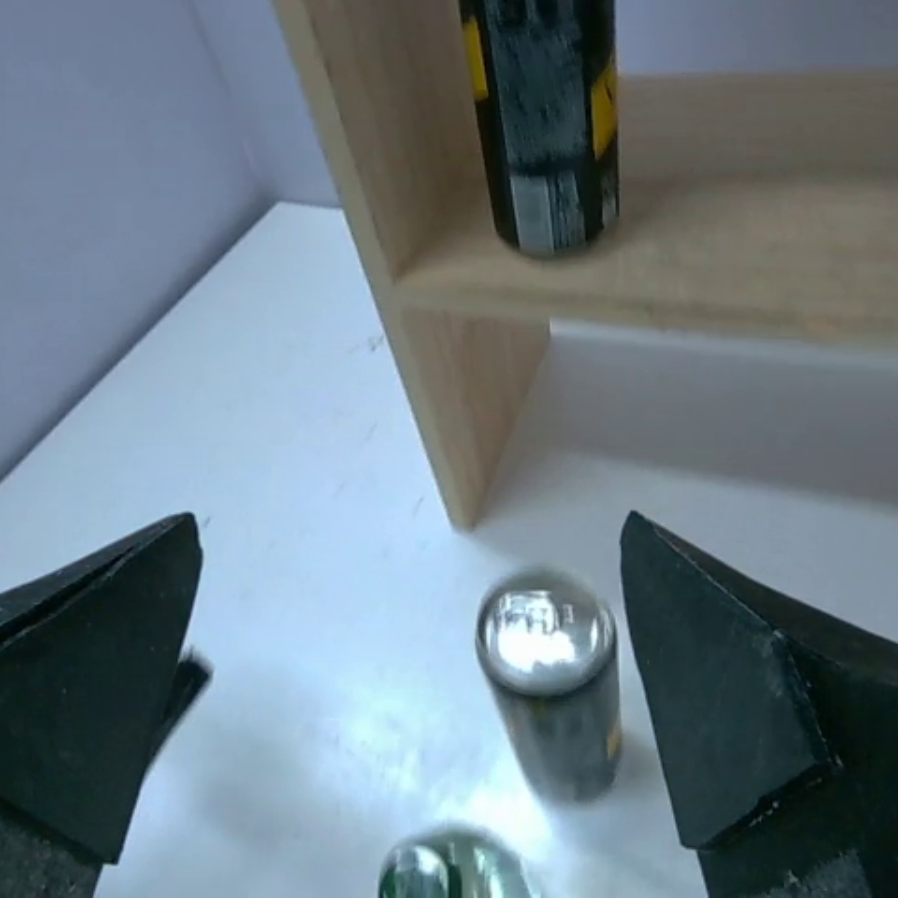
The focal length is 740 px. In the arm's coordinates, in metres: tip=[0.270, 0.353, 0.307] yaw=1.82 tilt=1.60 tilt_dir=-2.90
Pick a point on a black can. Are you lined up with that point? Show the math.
Black can: pixel (539, 55)
Going straight down, the gripper lands at: (565, 862)
Offset right in the image ≈ 0.047 m, ignoring height (the point only appears left of the landing spot because of the viewpoint)
Offset up in the image ≈ 0.192 m
Image right, in the arm's axes = (cos(yaw), sin(yaw)) = (cos(1.82), sin(1.82)) = (-0.247, 0.969)
Image up, in the arm's axes = (-sin(yaw), cos(yaw)) = (-0.969, -0.247)
Move = offset right × image right + offset up × image up = 0.047 × (-0.247, 0.969) + 0.192 × (-0.969, -0.247) = (-0.198, -0.002) m
New position = tip + move = (0.270, 0.353) + (-0.198, -0.002) = (0.072, 0.351) m
Distance to move = √((-0.198)² + (-0.002)²) = 0.198 m
Lined up (within 0.02 m)? 0.198 ≥ 0.02, so no
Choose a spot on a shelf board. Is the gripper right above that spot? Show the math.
Shelf board: pixel (831, 260)
Going straight down, the gripper lands at: (565, 862)
Offset right in the image ≈ 0.150 m
Offset up in the image ≈ 0.166 m
Image right, in the arm's axes = (cos(yaw), sin(yaw)) = (cos(1.82), sin(1.82)) = (-0.247, 0.969)
Image up, in the arm's axes = (-sin(yaw), cos(yaw)) = (-0.969, -0.247)
Move = offset right × image right + offset up × image up = 0.150 × (-0.247, 0.969) + 0.166 × (-0.969, -0.247) = (-0.198, 0.104) m
New position = tip + move = (0.270, 0.353) + (-0.198, 0.104) = (0.072, 0.457) m
Distance to move = √((-0.198)² + 0.104²) = 0.224 m
Lined up (within 0.02 m)? 0.224 ≥ 0.02, so no
